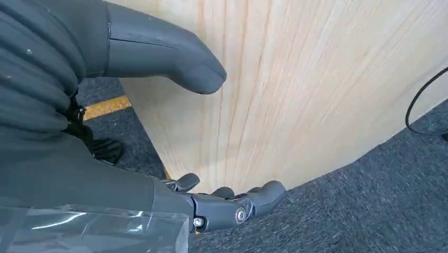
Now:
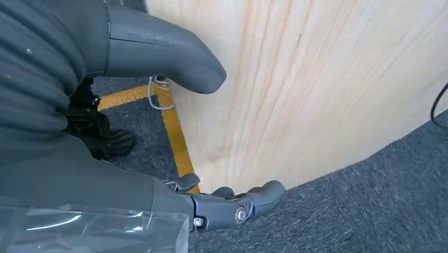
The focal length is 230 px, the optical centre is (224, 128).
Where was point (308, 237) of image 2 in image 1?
[298, 242]
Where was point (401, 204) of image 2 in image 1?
[387, 206]
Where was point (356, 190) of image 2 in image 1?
[344, 194]
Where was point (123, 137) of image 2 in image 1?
[111, 146]
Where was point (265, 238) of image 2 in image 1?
[255, 244]
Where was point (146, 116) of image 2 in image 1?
[135, 124]
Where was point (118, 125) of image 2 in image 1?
[106, 133]
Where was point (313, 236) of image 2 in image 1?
[302, 241]
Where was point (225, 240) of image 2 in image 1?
[215, 247]
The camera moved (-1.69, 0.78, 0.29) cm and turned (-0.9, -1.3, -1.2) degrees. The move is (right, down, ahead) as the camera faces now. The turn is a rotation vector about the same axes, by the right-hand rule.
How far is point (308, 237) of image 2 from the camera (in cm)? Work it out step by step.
Same point in image 1: (298, 242)
Lens distortion: small
Without the rotation = (298, 242) rotated by (0.9, 1.3, 1.2) degrees = (301, 240)
Disparity in x = 301 - 308 = -7 px, too small to triangulate
Estimated depth ~ 52.0 cm
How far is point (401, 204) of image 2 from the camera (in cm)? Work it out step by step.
Same point in image 1: (387, 206)
Lens distortion: small
Without the rotation = (387, 206) rotated by (0.9, 1.3, 1.2) degrees = (392, 207)
Disparity in x = 392 - 401 = -9 px, too small to triangulate
Estimated depth ~ 54.6 cm
